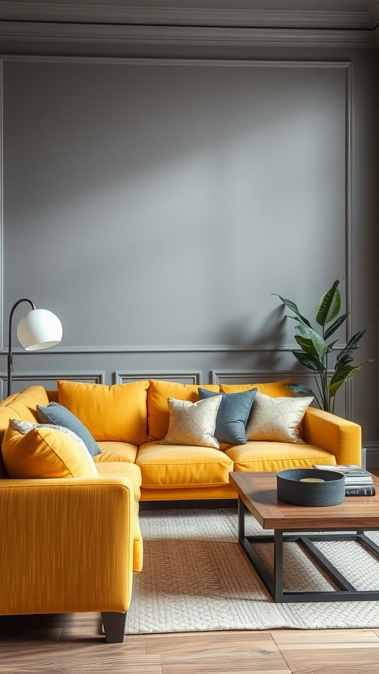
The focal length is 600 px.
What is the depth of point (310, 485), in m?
2.54
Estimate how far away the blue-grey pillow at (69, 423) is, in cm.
327.9
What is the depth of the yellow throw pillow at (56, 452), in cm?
219.5
